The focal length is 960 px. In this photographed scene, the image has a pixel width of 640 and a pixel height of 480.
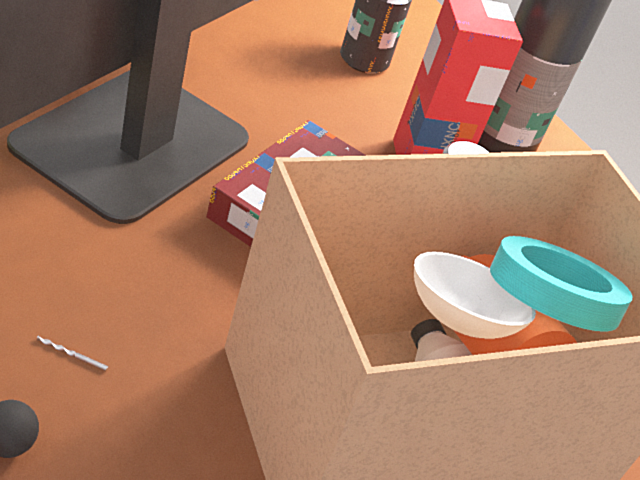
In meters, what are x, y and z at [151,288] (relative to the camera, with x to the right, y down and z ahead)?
(-0.155, 0.044, 0.882)

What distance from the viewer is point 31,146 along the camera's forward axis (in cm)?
96.7

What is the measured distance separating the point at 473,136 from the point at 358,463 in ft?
1.64

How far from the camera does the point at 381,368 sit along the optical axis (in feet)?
1.92

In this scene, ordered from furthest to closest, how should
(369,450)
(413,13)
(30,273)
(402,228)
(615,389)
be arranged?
(413,13), (30,273), (402,228), (615,389), (369,450)

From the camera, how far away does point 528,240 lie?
78.5cm

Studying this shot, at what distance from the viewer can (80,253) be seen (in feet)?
2.93

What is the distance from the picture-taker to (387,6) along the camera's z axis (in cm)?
116.0

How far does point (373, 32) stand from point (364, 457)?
0.67 m

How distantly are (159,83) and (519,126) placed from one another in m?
0.42

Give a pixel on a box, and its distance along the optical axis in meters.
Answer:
(458, 77), 0.999 meters

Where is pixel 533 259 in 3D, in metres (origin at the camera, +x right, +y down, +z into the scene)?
(0.174, 0.016, 0.784)

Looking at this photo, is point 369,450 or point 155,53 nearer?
point 369,450

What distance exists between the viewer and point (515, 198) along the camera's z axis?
2.700ft

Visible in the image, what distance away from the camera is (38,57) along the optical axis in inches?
31.70

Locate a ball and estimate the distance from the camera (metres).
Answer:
(17, 428), 0.702 metres

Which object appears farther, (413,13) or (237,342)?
(413,13)

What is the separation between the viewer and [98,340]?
825 millimetres

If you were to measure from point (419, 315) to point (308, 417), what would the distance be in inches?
10.20
